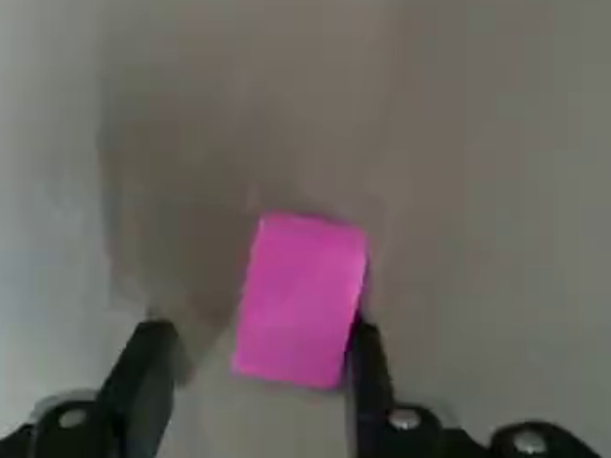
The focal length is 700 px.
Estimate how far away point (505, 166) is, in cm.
14.4
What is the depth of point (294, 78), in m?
0.142
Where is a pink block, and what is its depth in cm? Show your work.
Position in the image: (298, 300)
Edges: (284, 382), (317, 217)
Span in pixels = sqrt((317 - 284)**2 + (382 - 217)**2) = 168 px
True span ~ 3.5 cm
Distance = focal length * true span / span in pixels = 700 * 3.5 / 168 = 14.6 cm
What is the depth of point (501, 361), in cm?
15.5
